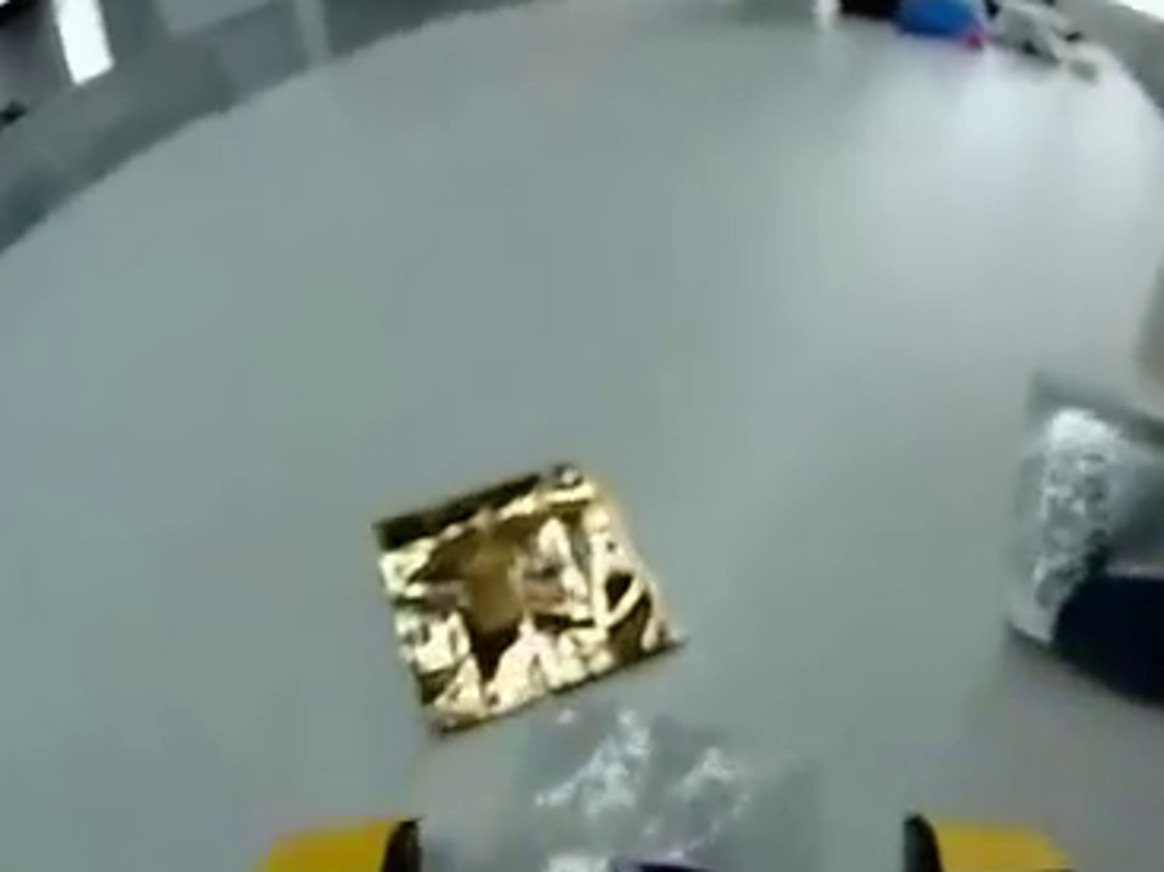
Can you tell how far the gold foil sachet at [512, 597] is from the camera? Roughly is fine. It's 162 millimetres away.
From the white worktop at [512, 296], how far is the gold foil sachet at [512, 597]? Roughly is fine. Roughly 137 millimetres in a straight line.
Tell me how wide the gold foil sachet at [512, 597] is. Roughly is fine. Close to 63 millimetres.
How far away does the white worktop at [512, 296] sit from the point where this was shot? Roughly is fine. I'd estimate 245 millimetres.
